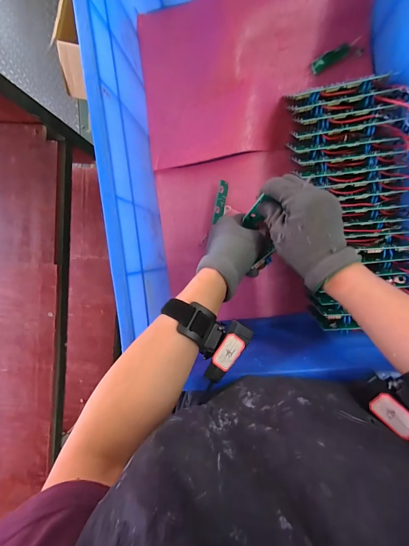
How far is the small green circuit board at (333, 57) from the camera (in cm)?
45.2
